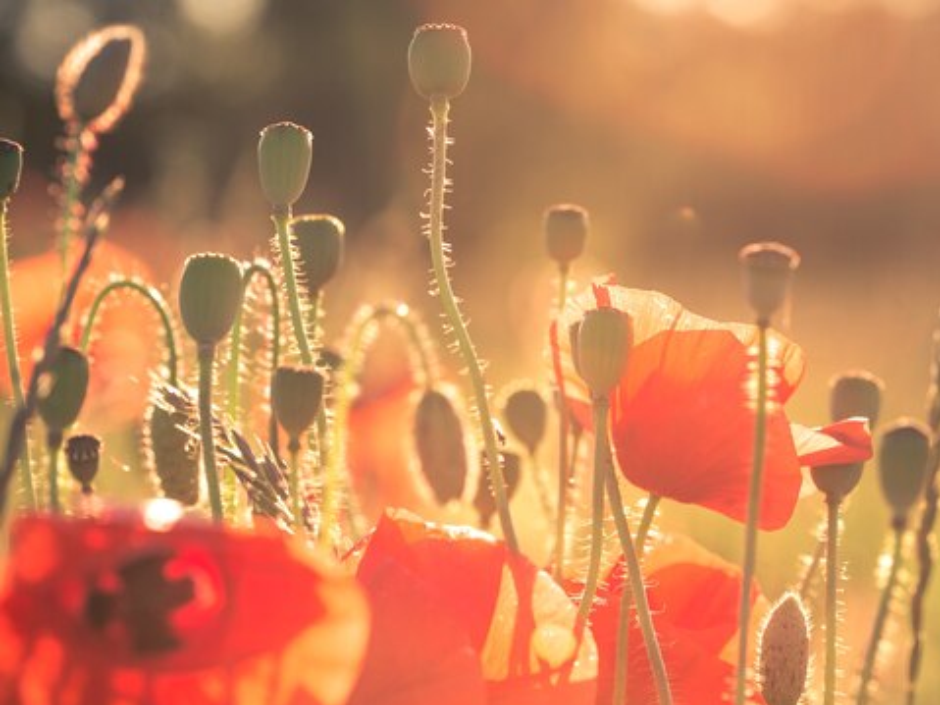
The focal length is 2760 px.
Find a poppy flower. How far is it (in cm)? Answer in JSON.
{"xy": [468, 643], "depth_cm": 41.4}
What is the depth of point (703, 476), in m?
0.499
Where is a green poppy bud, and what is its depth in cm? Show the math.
Pixel: (210, 297)
Edges: (203, 346), (214, 254)
Size in pixels = √((214 - 203)² + (346 - 254)²) = 93 px
Physical size ≈ 1.6 cm
Distance = focal length · physical size / size in pixels = 2760 · 1.6 / 93 = 47.5 cm
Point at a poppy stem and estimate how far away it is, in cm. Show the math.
Pixel: (454, 313)
Edges: (434, 101), (513, 552)
Size in pixels = √((513 - 434)² + (552 - 101)²) = 458 px
Physical size ≈ 7.9 cm
Distance = focal length · physical size / size in pixels = 2760 · 7.9 / 458 = 47.6 cm
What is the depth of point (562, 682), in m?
0.435
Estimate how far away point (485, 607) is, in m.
0.444
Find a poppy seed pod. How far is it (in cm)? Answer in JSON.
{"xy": [783, 654], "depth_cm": 46.7}
